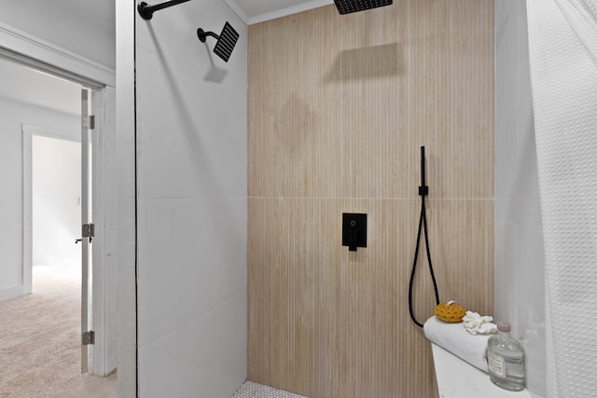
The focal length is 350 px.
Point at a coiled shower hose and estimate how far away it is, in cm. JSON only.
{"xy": [416, 251], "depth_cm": 154.2}
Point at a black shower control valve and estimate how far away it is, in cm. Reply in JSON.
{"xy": [354, 230], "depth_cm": 165.5}
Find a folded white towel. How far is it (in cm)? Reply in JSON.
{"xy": [458, 341], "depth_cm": 124.1}
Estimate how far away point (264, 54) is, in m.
1.84
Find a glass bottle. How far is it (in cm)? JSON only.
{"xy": [506, 359], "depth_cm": 110.0}
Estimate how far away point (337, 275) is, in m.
1.70
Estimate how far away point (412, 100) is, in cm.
156.1
